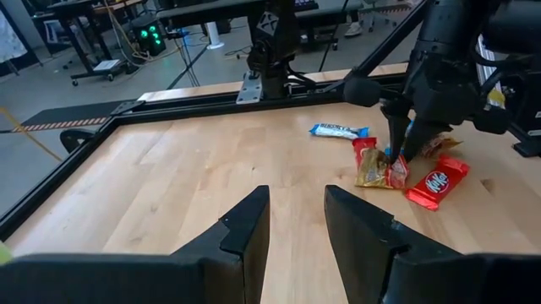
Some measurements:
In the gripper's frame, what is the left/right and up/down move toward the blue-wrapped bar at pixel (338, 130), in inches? To line the gripper up with the blue-wrapped bar at pixel (338, 130) in its own frame, it should move 3.9 inches to the right and 2.5 inches down.
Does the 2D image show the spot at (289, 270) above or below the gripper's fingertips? In the 2D image, the spot at (289, 270) is below the gripper's fingertips.
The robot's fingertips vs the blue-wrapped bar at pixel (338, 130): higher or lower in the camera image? In the camera image, the robot's fingertips appear lower than the blue-wrapped bar at pixel (338, 130).
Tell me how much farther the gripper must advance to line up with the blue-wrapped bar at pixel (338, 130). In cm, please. The forward offset of the blue-wrapped bar at pixel (338, 130) from the gripper's fingertips along the gripper's axis is 34.7 centimetres.
